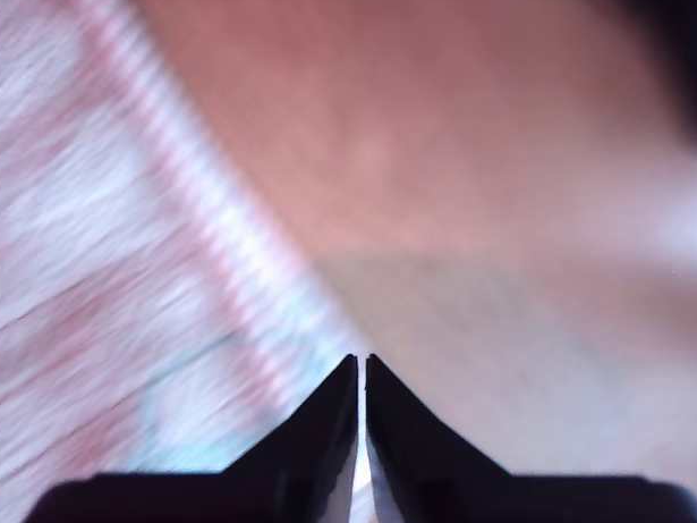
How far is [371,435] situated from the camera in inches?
4.30

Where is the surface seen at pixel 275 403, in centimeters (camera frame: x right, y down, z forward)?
(-2.8, 5.4, 19.6)

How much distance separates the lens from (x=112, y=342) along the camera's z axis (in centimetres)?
18.4

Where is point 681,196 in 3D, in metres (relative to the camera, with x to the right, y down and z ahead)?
(0.157, -0.031, 0.242)

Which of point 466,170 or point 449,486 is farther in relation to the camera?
point 466,170

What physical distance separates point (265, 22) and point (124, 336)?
0.421 feet

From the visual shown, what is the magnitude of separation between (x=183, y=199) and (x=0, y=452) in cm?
10.6

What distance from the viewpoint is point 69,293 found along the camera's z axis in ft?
0.590

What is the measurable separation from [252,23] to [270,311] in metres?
0.110

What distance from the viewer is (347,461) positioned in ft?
0.339

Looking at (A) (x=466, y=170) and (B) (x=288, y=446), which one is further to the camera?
(A) (x=466, y=170)

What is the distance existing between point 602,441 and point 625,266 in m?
0.079

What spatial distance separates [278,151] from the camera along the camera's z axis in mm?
198

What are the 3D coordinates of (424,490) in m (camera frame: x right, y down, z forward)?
(0.010, 0.030, 0.068)

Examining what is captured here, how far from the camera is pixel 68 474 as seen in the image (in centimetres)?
18.0

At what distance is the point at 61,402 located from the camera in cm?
18.0

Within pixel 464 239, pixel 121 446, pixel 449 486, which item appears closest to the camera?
pixel 449 486

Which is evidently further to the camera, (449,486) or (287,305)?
(287,305)

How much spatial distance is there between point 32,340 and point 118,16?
11.8 cm

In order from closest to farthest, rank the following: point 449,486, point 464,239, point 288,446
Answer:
1. point 449,486
2. point 288,446
3. point 464,239

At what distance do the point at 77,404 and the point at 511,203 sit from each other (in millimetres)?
185

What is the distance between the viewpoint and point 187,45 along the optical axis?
0.626 ft

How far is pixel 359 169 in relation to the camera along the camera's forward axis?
0.673 ft
